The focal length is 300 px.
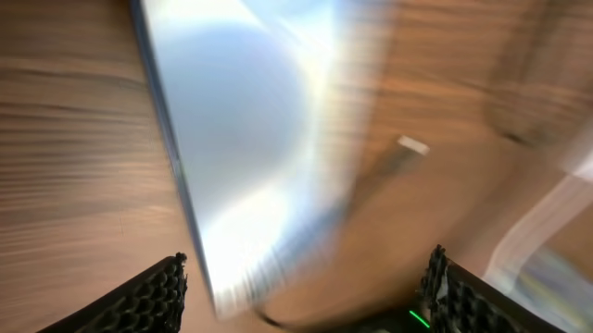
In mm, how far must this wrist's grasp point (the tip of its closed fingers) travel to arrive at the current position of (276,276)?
187

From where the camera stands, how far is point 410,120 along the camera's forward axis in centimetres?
19.7

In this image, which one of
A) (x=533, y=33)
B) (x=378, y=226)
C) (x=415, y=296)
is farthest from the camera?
(x=415, y=296)

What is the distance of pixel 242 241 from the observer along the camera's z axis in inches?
8.48

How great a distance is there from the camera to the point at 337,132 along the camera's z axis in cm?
17.9

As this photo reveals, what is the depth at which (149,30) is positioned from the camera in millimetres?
109

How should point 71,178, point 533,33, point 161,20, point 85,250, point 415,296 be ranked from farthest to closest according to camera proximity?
point 415,296, point 533,33, point 85,250, point 71,178, point 161,20

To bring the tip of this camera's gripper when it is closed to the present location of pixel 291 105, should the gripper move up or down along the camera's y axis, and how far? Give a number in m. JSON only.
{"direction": "up", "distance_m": 0.065}

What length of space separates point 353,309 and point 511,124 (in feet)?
1.028

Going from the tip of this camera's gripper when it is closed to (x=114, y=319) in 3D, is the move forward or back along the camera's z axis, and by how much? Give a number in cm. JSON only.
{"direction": "back", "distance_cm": 3.6}

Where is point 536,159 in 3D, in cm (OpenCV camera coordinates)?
(25.3, -0.8, 31.6)

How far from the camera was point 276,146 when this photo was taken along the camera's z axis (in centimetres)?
16.9

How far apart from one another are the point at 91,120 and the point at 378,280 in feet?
1.186

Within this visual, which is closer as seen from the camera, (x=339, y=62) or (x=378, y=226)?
(x=339, y=62)

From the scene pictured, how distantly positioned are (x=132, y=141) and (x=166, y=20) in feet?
0.184

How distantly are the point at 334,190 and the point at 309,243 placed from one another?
6.3 cm

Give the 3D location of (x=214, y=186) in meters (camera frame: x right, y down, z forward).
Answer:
(-0.047, 0.011, 0.171)

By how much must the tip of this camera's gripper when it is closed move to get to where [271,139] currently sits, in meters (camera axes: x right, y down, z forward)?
(-0.013, -0.049, 0.069)

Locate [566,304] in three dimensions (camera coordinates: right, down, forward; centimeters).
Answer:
(68.9, 35.3, 76.4)

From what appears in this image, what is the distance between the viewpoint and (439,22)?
154 mm

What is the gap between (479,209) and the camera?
0.350 meters

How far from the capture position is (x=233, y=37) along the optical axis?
120 mm

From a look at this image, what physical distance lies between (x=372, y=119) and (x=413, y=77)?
0.109 feet

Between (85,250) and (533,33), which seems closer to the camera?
(85,250)

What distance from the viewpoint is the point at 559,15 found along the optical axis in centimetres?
18.4

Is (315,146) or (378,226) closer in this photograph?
(315,146)

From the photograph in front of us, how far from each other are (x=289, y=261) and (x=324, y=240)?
0.117 feet
